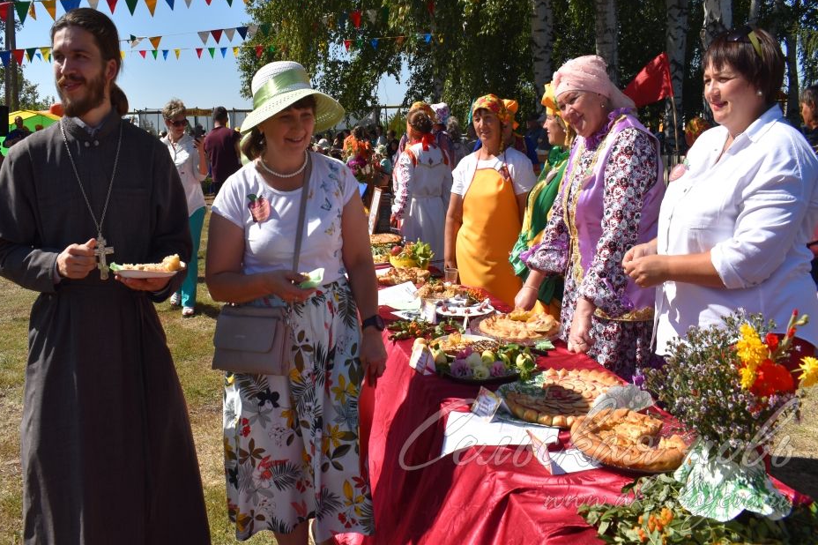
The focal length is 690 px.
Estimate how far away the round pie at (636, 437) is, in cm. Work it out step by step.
Edges: (571, 425), (686, 454)
Physical size ≈ 29.6 cm
Size in the image = √((686 − 571)² + (454 − 425)²) = 119 px
Distance from the camera = focal length × physical size ÷ size in the image = 690 × 29.6 ÷ 119 = 171.6 cm
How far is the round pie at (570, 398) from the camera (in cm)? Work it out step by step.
Edges: (513, 382), (624, 385)
Physical size ≈ 34.1 cm
Size in the image = √((624 − 513)² + (385 − 382)²) = 111 px
Distance from the camera = focal length × physical size ÷ size in the image = 690 × 34.1 ÷ 111 = 212.0 cm
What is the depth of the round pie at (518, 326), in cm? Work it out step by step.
Edges: (478, 329), (559, 325)
Physical size ≈ 33.4 cm
Size in the image = √((559 − 478)² + (329 − 325)²) = 81 px
Distance from the camera = focal length × physical size ÷ size in the image = 690 × 33.4 ÷ 81 = 284.5 cm
